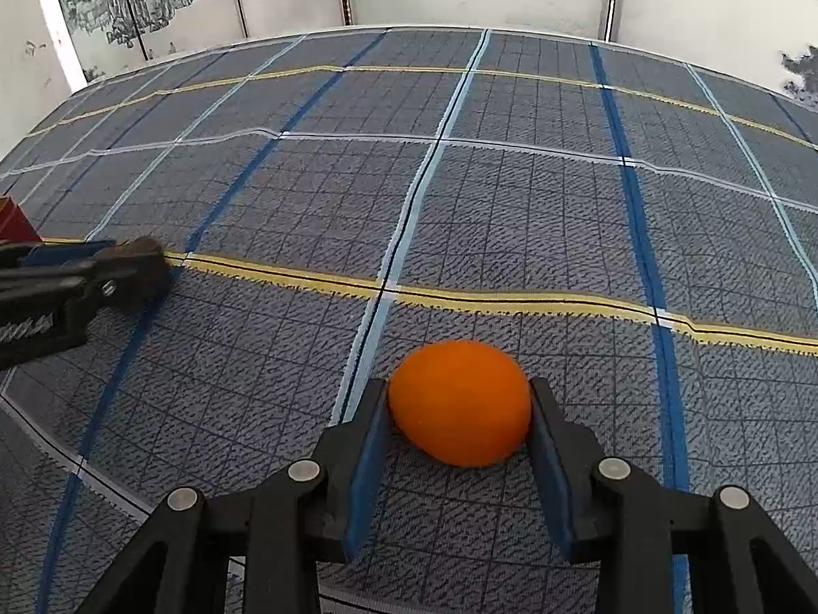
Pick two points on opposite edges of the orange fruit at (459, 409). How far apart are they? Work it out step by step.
True size ~ 3.3 cm
Edges: (459, 339), (459, 467)
Size in pixels = 467 - 339 = 128 px
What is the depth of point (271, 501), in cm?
6.4
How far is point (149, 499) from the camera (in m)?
0.100
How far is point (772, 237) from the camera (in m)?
0.173
